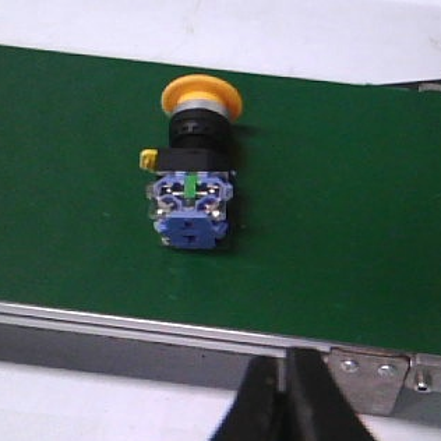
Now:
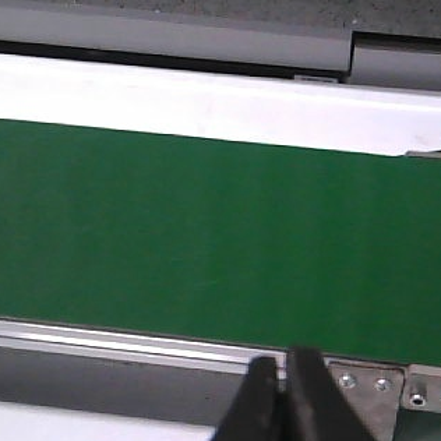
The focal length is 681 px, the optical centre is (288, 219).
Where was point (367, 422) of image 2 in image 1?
[370, 392]
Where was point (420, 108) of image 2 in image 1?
[438, 2]
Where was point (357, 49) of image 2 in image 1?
out of view
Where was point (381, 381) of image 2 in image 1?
[385, 367]
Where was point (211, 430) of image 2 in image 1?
[211, 389]
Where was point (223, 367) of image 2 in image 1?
[221, 349]
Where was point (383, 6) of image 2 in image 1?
out of view
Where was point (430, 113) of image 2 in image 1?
out of view
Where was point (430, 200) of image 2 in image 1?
out of view
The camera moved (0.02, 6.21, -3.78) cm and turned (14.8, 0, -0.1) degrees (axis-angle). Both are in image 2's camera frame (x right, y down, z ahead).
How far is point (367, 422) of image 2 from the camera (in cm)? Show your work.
Match in image 1: (370, 392)
Lens distortion: small
With the camera's turn undone = (370, 392) rotated by (-14.8, 0, 0.1) degrees = (378, 597)
Disparity in y = 597 - 422 = 175 px
Pixels from centre = 597 - 219 = 378 px
Depth = (focal length × move down - pixels from centre × move ahead) / disparity = (681 × 6.21 - 378 × (-3.78)) / 175 = (4229.01 - (-1428.84)) / 175 = 5657.85 / 175 = 32.3 cm
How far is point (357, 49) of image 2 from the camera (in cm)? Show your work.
Match in image 1: out of view, so can't triangulate
Depth ≈ 52.5 cm
